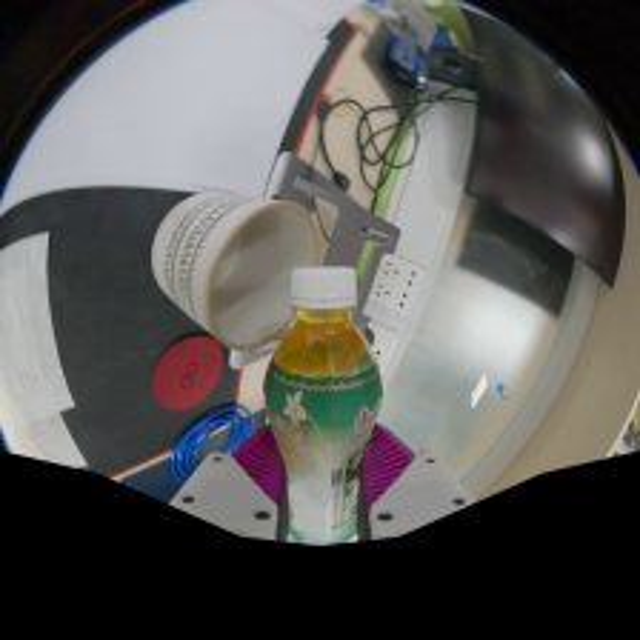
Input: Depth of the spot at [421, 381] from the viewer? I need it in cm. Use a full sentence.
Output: The range from the camera to the spot at [421, 381] is 42.2 centimetres.
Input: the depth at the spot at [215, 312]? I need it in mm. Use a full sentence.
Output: The spot at [215, 312] lies at roughly 163 millimetres from the camera.
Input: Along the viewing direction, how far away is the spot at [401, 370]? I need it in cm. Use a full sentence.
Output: The distance from the camera to the spot at [401, 370] is 43.9 centimetres.
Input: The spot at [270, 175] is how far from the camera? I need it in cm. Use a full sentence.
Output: The spot at [270, 175] appears at a camera distance of 19.4 centimetres.
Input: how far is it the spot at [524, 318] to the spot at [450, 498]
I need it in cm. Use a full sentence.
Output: The spot at [450, 498] lies at a distance from the spot at [524, 318] of about 39.5 centimetres.
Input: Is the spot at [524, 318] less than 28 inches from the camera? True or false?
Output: True
